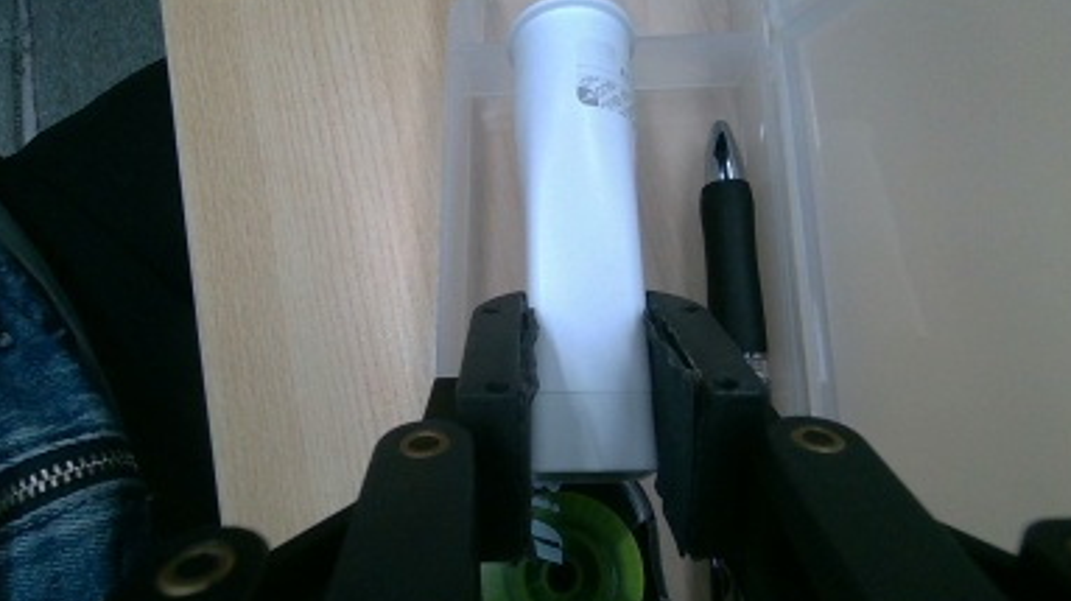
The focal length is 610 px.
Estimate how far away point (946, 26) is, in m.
0.150
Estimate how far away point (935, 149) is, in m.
0.143
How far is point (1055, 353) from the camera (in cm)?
13.1
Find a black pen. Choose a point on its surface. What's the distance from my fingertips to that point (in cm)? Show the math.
Where the fingertips would meet: at (584, 334), depth: about 11.2 cm
Black pen: at (728, 205), depth: about 13.2 cm
Forward = object depth - fingertip depth = 13.2 - 11.2 = 2.0 cm
Right of the fingertips: about 3.3 cm
Down from the fingertips: about -2.7 cm
Distance = sqrt(forward^2 + right^2 + down^2) = sqrt(2.0^2 + 3.3^2 + (-2.7)^2) = 4.7 cm
